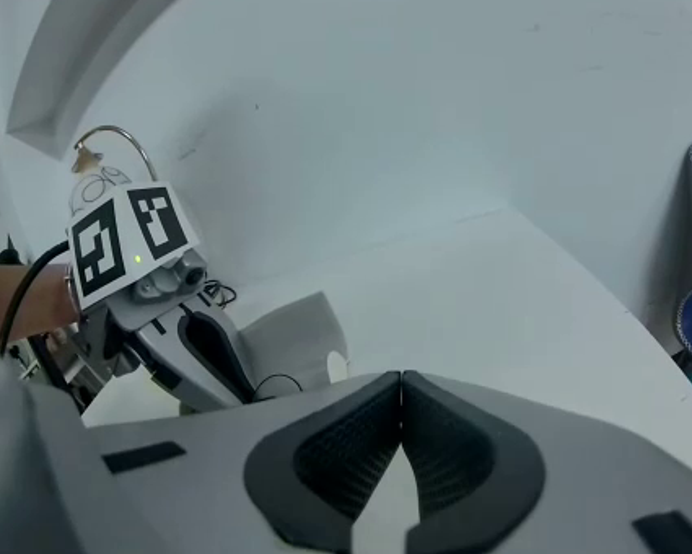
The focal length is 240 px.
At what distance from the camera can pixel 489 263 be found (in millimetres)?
241

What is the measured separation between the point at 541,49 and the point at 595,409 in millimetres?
432

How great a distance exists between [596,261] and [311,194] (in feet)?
1.781

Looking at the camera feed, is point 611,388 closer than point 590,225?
Yes

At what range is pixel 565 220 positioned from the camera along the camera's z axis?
0.988 feet

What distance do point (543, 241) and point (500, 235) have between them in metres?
0.057

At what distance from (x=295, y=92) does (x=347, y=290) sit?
0.301 meters

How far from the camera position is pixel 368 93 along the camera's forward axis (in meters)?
0.295

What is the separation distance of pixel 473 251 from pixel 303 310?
20.9 centimetres

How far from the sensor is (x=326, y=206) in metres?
0.399

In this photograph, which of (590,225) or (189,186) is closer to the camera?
(590,225)

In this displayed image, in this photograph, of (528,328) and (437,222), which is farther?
(437,222)

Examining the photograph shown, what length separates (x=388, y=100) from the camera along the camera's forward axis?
29.3 cm

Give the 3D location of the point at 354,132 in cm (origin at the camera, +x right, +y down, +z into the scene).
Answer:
(0.5, -21.0, 32.9)

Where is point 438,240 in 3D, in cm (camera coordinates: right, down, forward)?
(13.2, -5.2, 33.2)

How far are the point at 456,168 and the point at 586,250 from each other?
29.8 cm

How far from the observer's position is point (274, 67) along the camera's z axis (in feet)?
0.994

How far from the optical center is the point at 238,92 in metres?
0.334

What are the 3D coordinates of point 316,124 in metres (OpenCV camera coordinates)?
(-0.052, -0.224, 0.336)

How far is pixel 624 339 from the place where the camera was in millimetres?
98

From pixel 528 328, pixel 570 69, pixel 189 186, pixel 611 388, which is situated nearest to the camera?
pixel 611 388

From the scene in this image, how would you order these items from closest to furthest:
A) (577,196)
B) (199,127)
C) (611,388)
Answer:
1. (611,388)
2. (577,196)
3. (199,127)

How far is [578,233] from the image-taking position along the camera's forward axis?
30.3cm
